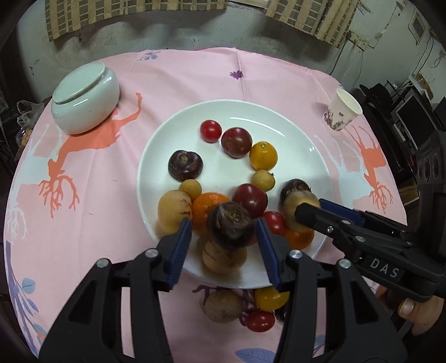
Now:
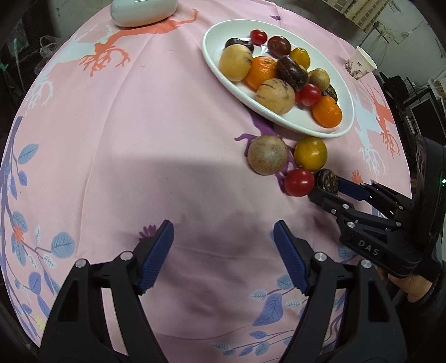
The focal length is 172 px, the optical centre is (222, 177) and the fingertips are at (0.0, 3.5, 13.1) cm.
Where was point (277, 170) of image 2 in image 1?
[236, 317]
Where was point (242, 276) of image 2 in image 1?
out of view
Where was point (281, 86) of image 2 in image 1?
[224, 255]
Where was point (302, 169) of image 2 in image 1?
[261, 313]
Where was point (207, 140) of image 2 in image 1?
[166, 297]
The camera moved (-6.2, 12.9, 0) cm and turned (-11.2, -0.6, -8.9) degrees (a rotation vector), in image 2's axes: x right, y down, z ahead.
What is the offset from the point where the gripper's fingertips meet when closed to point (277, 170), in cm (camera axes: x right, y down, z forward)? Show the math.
Same point in image 1: (236, 317)
Lens distortion: too large to triangulate
Depth by eye ≈ 16.0 cm
Right of the camera = (x - centre x) · depth / focal length = (277 - 222) · 16.0 / 172 = 5.1 cm
Down from the camera = (y - centre y) · depth / focal length = (170 - 177) · 16.0 / 172 = -0.7 cm
Offset = (right, down, depth) - fingertips = (5.1, -0.7, 16.0) - (0.0, 3.5, 13.1) = (5.1, -4.2, 2.9) cm
Between the fingers? no
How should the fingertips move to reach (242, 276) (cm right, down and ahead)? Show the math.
Same point in image 1: out of view, so can't triangulate
Depth by eye ≈ 14.6 cm
Right of the camera ≈ 1.9 cm
Down from the camera ≈ 9.6 cm
Offset = (right, down, depth) - fingertips = (1.9, 9.6, 14.6) - (0.0, 3.5, 13.1) = (1.9, 6.1, 1.5) cm
Between the fingers? no
